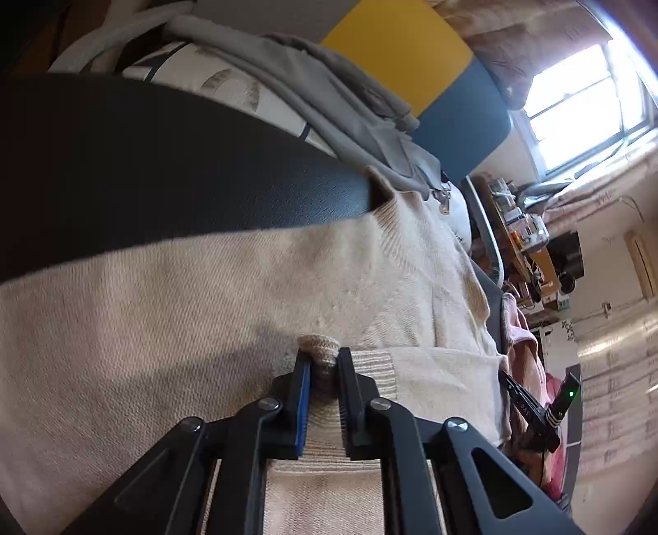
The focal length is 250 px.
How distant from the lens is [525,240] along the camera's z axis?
3.792 ft

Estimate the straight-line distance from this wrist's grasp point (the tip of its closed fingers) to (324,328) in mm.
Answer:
19

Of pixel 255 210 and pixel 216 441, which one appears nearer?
pixel 216 441

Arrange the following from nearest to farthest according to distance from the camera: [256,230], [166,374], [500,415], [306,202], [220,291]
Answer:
[166,374], [220,291], [256,230], [306,202], [500,415]

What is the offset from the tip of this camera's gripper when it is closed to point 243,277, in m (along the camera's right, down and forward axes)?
(-0.043, -0.040, 0.001)

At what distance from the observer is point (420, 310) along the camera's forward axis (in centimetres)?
21.1

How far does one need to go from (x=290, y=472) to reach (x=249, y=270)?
11.0 cm

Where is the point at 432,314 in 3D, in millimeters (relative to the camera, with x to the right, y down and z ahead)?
(106, 27, 229)

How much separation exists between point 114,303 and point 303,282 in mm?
106

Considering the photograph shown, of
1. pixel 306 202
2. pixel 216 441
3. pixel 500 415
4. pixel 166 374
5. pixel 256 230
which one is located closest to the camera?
pixel 216 441

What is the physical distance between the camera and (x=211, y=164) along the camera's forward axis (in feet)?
0.502

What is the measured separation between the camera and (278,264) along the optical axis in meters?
0.147

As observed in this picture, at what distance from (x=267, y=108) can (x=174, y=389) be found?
1.461 feet

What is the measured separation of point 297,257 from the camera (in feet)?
0.512

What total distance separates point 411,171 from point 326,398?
59.1cm

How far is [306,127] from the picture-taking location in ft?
1.345

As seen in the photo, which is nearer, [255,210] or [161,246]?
[161,246]

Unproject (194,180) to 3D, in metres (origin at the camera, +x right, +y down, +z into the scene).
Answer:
(-0.085, -0.070, 0.141)

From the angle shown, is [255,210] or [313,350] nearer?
[313,350]

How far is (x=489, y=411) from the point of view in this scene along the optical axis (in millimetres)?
255

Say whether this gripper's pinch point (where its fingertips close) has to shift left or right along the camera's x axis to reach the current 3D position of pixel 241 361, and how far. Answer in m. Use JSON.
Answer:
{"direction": "left", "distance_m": 0.041}

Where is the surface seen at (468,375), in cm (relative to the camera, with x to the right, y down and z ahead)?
(16.0, 9.8, 23.3)

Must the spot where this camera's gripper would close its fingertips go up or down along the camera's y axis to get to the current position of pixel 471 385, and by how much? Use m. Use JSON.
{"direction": "down", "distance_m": 0.076}

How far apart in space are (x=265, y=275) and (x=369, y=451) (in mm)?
104

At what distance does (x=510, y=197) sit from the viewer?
1.059m

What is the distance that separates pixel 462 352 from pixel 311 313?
0.192 meters

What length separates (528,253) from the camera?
157.6cm
